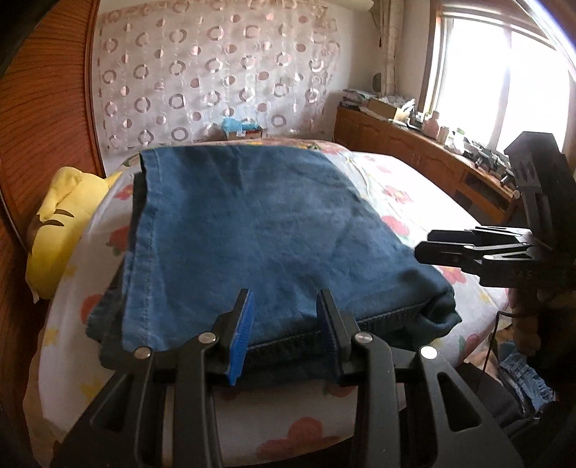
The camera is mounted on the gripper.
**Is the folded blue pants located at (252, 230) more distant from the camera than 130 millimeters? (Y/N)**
Y

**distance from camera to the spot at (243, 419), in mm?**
About 98 millimeters from the camera.

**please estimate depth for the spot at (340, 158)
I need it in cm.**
45.5 centimeters.

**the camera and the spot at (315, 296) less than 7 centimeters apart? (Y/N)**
N

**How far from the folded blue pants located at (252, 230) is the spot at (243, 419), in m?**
Roughly 0.151 meters in a straight line.

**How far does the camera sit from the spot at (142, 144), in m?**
Looks like 1.577 meters.

